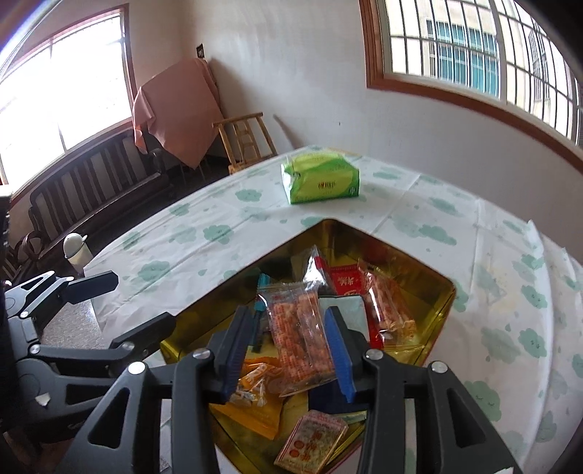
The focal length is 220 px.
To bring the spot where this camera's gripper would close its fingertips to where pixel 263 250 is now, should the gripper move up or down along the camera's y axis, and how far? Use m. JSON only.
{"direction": "up", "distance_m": 0.040}

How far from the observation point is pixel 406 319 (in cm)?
18.0

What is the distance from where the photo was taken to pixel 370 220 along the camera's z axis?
1.124 feet

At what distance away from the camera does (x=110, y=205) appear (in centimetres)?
152.3

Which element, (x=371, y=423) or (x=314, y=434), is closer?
(x=371, y=423)

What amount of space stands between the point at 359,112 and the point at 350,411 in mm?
1376

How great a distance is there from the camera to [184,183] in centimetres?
217.1

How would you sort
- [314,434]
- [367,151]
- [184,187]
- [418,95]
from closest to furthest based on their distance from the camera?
1. [314,434]
2. [418,95]
3. [367,151]
4. [184,187]

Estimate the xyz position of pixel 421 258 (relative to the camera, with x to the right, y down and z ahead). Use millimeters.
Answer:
(185, 9, 269)

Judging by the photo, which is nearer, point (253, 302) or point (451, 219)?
point (253, 302)

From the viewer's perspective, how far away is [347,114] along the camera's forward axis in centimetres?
113.4

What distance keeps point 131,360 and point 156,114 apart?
84.51 inches

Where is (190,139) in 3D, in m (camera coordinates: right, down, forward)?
(-0.916, -1.070, 1.786)

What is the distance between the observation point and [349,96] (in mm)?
1044

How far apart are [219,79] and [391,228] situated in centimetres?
227.5

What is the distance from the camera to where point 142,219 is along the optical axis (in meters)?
1.76

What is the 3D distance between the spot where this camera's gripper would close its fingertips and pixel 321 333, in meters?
0.05

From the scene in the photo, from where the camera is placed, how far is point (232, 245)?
326mm

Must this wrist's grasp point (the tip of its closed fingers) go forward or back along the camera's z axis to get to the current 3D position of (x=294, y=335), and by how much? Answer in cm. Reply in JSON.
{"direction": "forward", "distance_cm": 3.6}

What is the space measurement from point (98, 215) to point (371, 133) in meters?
2.24

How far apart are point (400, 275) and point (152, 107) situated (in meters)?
2.17

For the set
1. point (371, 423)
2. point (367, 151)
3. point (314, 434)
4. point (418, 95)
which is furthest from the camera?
point (367, 151)

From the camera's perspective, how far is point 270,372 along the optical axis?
154 mm

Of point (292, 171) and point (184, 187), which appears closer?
point (292, 171)

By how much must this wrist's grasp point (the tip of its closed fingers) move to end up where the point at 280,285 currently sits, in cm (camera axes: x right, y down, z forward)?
(-0.7, -0.5, 8.5)

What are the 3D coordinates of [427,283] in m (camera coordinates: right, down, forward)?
(0.148, 0.033, 0.199)

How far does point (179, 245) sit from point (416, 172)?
576mm
